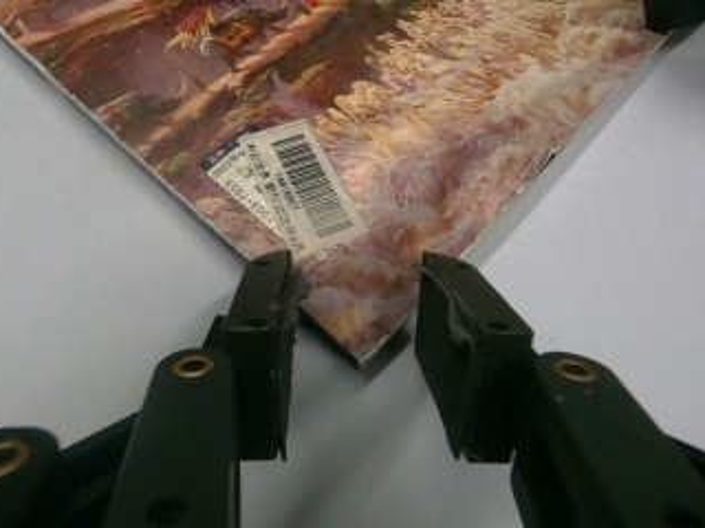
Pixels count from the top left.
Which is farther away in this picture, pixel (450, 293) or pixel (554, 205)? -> Pixel (554, 205) is further away.
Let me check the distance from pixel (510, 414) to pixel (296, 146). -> Close to 7.7 centimeters.
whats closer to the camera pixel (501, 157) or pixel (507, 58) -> Pixel (501, 157).
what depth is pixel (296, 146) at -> 11.7 centimeters from the camera.
